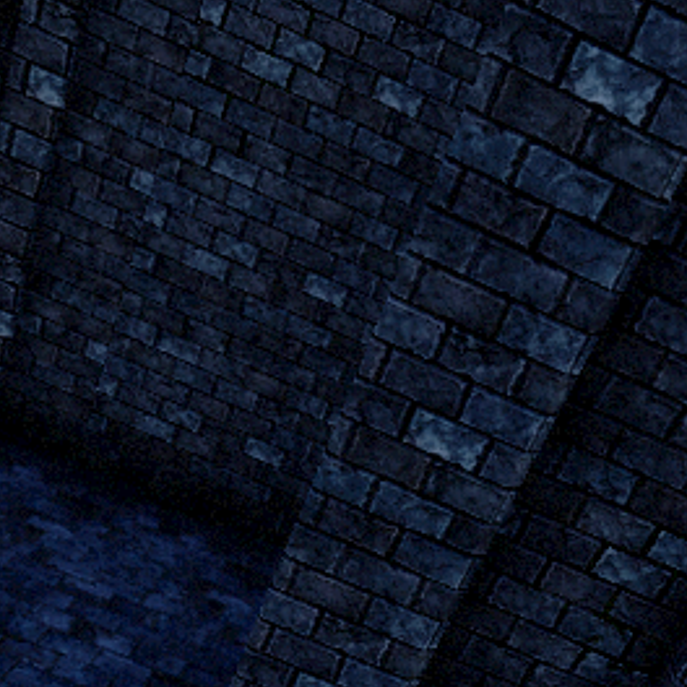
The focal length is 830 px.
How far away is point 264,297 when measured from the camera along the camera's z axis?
696 centimetres

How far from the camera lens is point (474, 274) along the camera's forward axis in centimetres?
324

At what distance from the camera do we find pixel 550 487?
370cm

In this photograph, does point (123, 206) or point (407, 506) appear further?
point (123, 206)

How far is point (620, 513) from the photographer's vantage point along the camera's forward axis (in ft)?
12.0

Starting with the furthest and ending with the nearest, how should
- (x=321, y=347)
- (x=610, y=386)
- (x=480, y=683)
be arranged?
(x=321, y=347) > (x=480, y=683) > (x=610, y=386)

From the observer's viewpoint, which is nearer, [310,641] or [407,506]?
[407,506]

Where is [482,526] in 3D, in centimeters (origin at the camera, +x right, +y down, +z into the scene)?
(62, 81, 351)

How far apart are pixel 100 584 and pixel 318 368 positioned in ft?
7.77

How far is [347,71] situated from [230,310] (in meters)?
2.06

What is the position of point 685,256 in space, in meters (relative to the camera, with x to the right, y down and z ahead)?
(1.41, -0.35, 3.33)

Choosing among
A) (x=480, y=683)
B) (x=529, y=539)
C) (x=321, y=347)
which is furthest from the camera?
(x=321, y=347)

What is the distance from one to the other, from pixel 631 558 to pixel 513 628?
0.69 meters

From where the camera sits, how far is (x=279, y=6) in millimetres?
6377

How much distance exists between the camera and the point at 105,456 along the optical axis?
766 centimetres

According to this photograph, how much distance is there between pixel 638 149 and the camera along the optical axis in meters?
3.01

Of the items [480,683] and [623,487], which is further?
[480,683]

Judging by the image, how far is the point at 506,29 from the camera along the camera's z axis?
301 cm

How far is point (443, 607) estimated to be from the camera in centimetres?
365

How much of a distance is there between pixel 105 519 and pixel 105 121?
10.3 feet

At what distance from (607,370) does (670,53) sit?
127 centimetres

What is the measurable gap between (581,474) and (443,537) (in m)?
0.70

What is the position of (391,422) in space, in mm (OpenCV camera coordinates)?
(219, 349, 3474)
